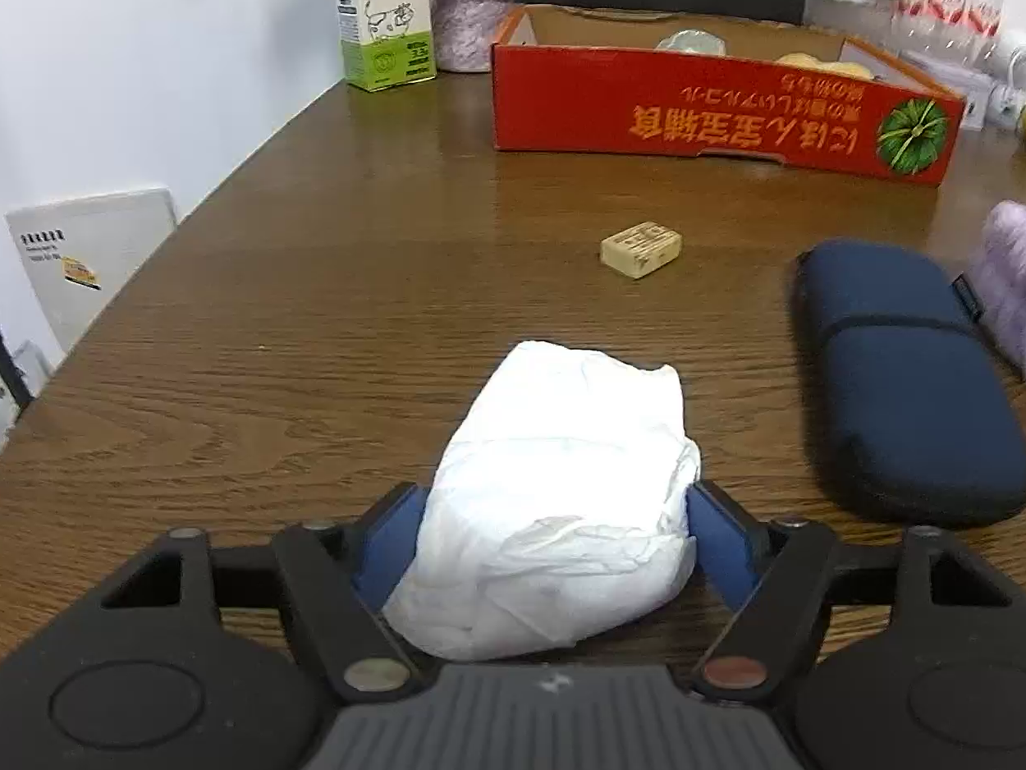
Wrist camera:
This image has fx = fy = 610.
Question: Looking at the picture, what's the actual width of the white cloth at <553, 533> in mm? Roughly is fine. Tell me briefly.
Answer: About 64 mm, judging by the image.

Question: What is the true 3D distance from the white cloth at <553, 533> to the red box at <576, 77> in mm? Roughly is fine. Tell me briefly.
Answer: ~299 mm

